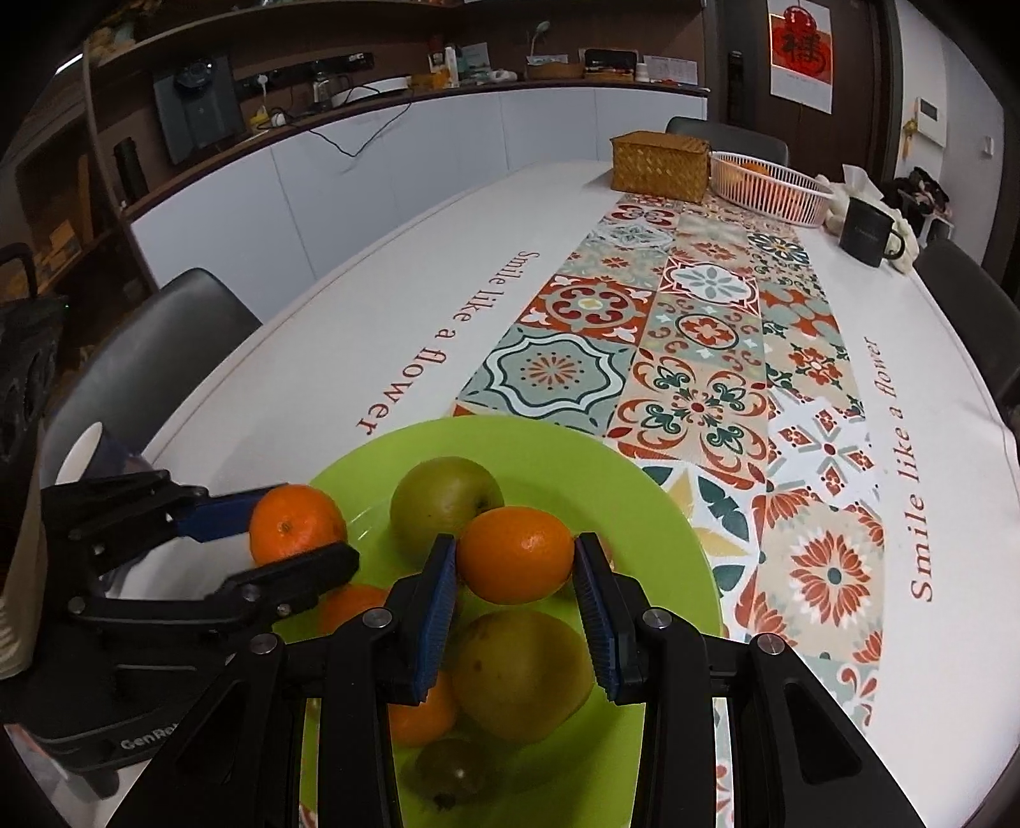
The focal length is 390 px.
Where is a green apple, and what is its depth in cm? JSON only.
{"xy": [442, 497], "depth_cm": 14.7}
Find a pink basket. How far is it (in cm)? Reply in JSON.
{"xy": [769, 185], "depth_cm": 43.9}
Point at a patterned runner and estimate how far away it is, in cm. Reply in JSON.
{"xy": [701, 332], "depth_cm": 27.9}
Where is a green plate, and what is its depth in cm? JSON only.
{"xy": [663, 509], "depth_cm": 16.5}
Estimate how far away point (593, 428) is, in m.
0.23
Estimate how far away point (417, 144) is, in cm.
99.7
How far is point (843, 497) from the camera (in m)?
0.17
